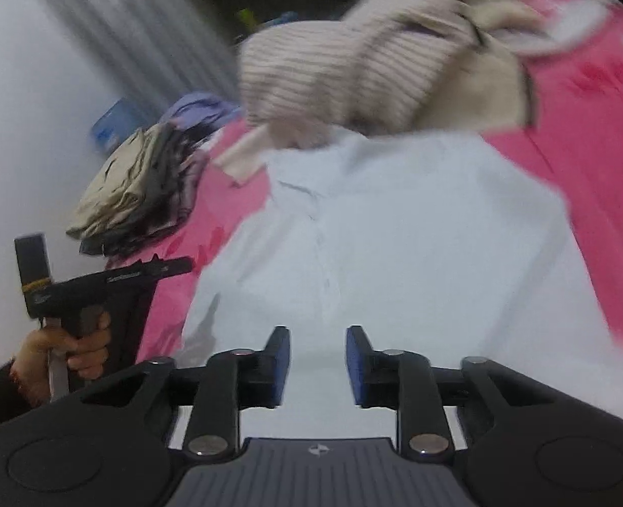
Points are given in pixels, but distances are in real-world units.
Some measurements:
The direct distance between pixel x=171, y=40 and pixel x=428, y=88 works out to 150.3 centimetres.
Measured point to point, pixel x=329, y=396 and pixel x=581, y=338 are 18.6 centimetres apart.
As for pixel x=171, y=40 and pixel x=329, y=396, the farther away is pixel x=171, y=40.
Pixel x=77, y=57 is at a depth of 150.8 centimetres.
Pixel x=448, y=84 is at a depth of 39.4 centimetres.
